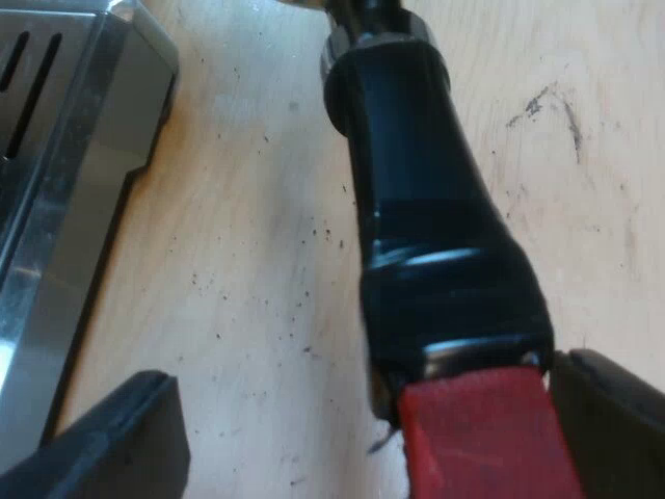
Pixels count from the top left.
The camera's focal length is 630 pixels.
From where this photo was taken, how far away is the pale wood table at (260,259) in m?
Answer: 0.292 metres
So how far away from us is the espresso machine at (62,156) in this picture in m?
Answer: 0.259 metres
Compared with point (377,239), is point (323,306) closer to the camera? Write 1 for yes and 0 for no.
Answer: 0
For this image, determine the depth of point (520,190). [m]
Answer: 0.297 metres
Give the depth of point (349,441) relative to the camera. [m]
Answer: 0.256 metres
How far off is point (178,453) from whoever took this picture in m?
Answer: 0.116 metres
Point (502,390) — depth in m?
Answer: 0.088 metres
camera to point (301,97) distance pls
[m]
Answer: 0.328 metres
